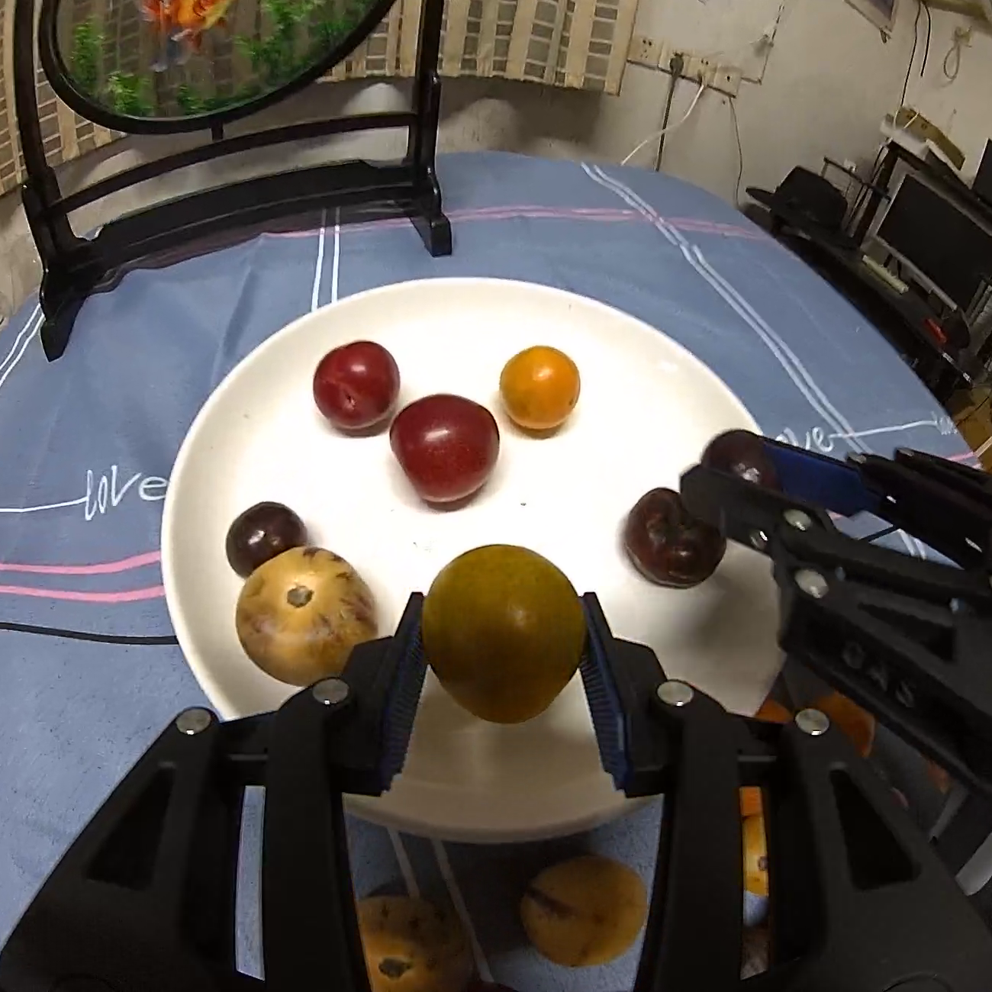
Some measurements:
A caption banner slides in from one edge of the photo. From which edge, bottom or top, must it come to cover the small dark fruit at 265,535 before the small orange fruit at 539,386?
a. bottom
b. top
a
Moving straight from the camera at a steady speed, which of the yellow-green round fruit at 503,632 or the small dark fruit at 265,535 would be reached sooner?
a. the small dark fruit
b. the yellow-green round fruit
b
If you scanned the image starting at its left edge, which would you reach last, the yellow-green round fruit at 503,632 or the small dark fruit at 265,535?
a. the yellow-green round fruit
b. the small dark fruit
a
Turn this picture through a full turn: is the speckled tan fruit at 304,615 then on the left or right of it?
a. left
b. right
a
Would turning the camera left reduce the error in centring the white plate at 654,359?
a. no
b. yes
a
Of the two upright gridlines in a rule-of-thirds overlay, which one, right or left, is closer to the white plate at 654,359?
a. left
b. right
b
